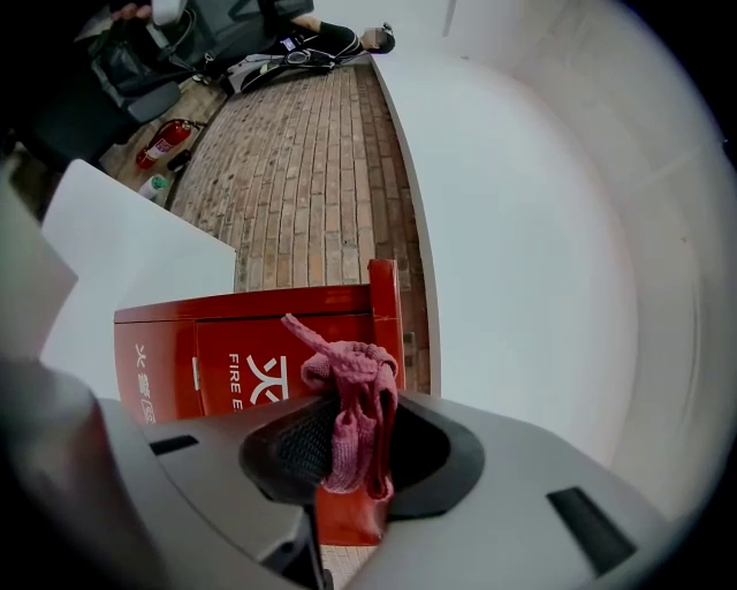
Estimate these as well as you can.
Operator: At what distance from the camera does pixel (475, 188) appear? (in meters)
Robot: 0.466 meters
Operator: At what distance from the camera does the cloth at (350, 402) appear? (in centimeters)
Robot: 8.8 centimeters
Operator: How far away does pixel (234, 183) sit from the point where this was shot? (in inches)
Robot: 25.3 inches
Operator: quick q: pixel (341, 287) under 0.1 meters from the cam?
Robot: no
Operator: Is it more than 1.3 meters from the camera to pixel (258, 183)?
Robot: no
